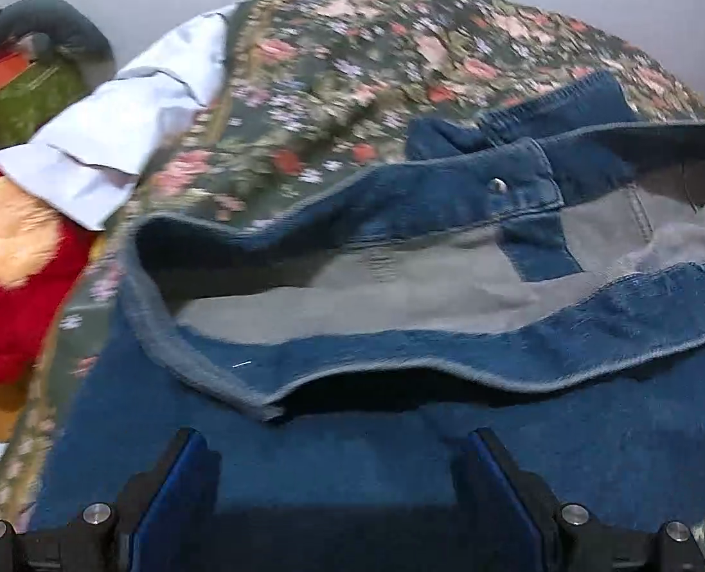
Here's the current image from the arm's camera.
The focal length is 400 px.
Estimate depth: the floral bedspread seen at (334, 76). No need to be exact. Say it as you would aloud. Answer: thirty-seven centimetres
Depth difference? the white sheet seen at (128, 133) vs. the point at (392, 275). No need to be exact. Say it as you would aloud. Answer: fifteen centimetres
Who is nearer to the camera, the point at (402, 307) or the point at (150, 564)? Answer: the point at (150, 564)
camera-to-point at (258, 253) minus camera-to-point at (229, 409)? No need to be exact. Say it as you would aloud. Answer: four centimetres
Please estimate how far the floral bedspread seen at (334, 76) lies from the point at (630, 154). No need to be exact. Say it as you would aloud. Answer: twenty-nine centimetres
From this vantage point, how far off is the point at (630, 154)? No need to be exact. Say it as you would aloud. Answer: nineteen centimetres
